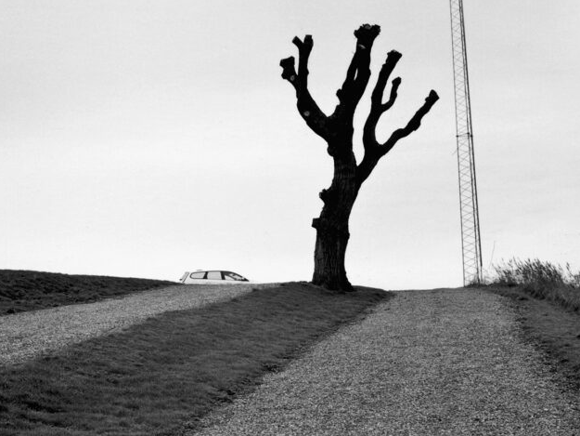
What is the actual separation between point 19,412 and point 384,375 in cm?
598

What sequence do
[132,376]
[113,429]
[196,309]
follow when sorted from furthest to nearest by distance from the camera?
[196,309] > [132,376] > [113,429]

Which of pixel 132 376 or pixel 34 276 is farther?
pixel 34 276

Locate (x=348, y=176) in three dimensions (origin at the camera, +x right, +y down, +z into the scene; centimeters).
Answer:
(212, -152, 2975)

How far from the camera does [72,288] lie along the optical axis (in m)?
27.6

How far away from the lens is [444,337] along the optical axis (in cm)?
1762

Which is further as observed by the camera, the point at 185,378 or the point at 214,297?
the point at 214,297

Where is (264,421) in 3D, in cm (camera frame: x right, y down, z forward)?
(-35, 273, 1108)

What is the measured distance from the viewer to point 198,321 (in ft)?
62.5

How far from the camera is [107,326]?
1773 centimetres

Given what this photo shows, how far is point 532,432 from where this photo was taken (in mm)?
9963

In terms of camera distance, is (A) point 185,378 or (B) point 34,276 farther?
(B) point 34,276

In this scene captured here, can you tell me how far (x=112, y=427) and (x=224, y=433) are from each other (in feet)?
4.89

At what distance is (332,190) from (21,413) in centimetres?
1971

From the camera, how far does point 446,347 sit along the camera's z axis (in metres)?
16.4

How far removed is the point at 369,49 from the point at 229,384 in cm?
1878

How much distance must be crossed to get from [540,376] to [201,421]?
18.2 feet

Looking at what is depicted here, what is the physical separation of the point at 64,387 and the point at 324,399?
3.89m

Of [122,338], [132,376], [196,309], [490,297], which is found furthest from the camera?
[490,297]

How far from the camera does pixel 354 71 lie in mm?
29901

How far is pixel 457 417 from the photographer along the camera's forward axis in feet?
35.6

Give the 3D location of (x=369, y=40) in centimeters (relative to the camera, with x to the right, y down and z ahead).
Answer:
(286, -635, 2935)

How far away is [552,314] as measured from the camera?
20.5 metres
